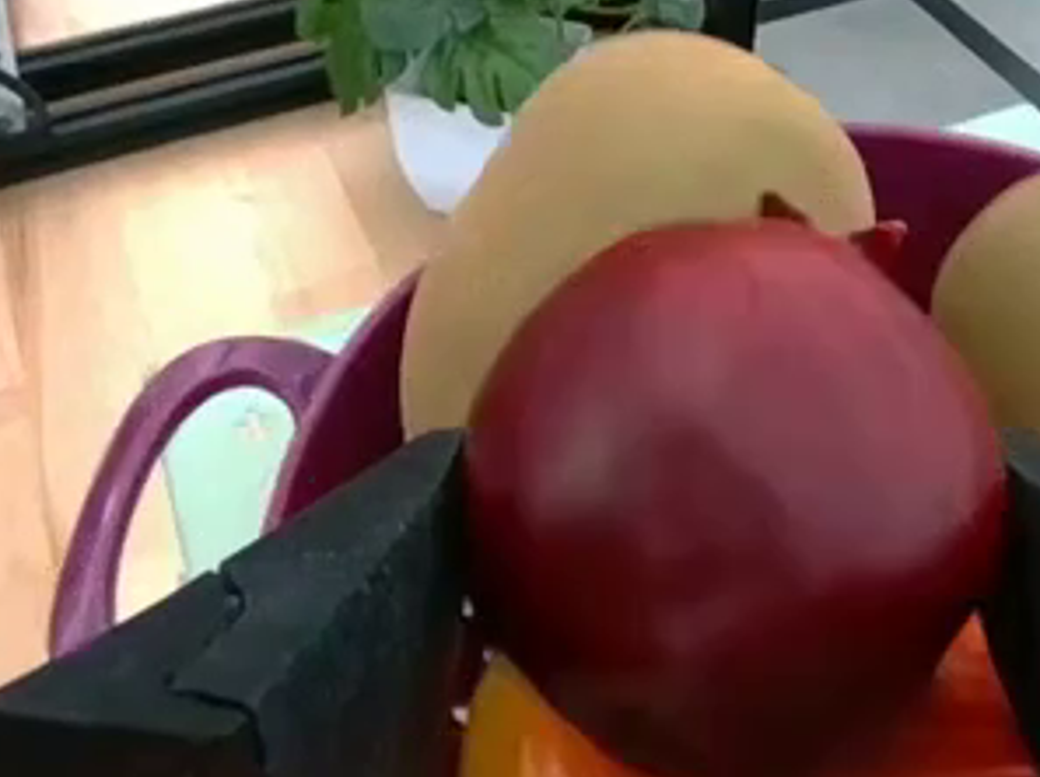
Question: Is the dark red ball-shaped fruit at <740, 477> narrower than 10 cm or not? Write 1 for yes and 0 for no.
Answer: 1

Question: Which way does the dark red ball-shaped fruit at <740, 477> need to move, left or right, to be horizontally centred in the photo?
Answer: left

